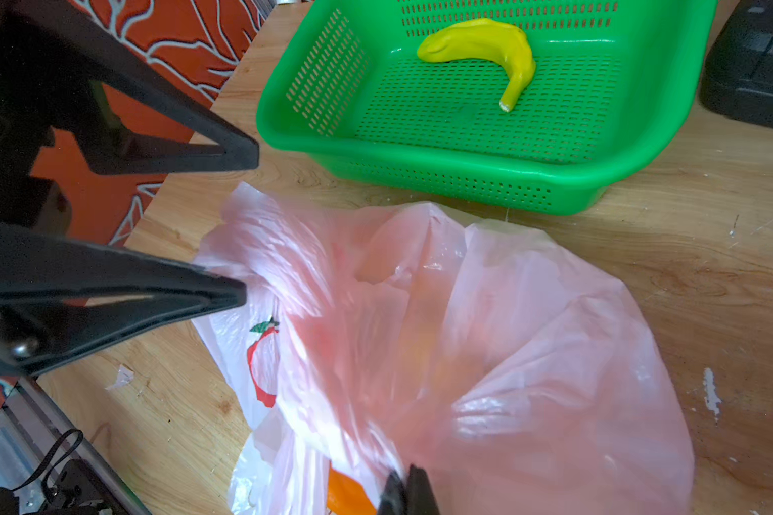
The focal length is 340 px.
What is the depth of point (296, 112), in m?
0.381
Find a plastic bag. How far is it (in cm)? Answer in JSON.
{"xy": [491, 396], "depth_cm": 11.9}
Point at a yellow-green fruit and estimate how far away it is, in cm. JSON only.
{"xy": [481, 39], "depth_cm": 37.5}
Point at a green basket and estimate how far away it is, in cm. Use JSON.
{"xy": [400, 121], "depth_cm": 41.0}
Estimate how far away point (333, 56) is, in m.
0.409
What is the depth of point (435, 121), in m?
0.391
